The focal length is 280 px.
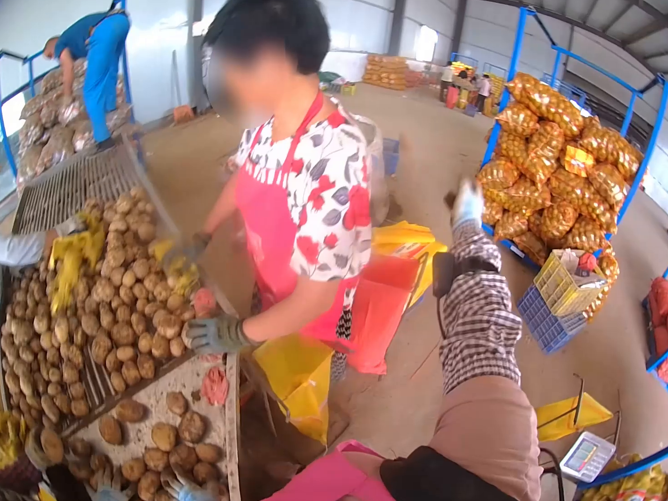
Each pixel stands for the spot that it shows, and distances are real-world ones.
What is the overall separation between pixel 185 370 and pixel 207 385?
124mm

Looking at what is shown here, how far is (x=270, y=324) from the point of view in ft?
1.993

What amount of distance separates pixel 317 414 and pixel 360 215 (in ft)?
2.955

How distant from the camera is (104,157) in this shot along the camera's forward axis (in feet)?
4.566

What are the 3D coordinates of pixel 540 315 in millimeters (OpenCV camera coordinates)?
(1691, 525, 1781)

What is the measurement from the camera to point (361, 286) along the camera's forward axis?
1.061 metres

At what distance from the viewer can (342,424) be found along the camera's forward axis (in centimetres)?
122.6

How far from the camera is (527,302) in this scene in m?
1.904

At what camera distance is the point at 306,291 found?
1.727 ft

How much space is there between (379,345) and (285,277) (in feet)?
2.869

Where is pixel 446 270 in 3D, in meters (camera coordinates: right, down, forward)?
(0.173, 0.030, 0.403)

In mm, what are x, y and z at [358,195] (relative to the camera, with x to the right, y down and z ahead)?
(42, -94, 469)

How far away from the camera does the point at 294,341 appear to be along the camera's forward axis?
928mm

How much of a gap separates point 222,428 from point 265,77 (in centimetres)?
75.8

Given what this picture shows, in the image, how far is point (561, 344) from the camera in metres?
1.512

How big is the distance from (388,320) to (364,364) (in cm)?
40.6

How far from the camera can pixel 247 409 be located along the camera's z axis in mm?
1183

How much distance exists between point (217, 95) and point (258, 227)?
11.34 inches
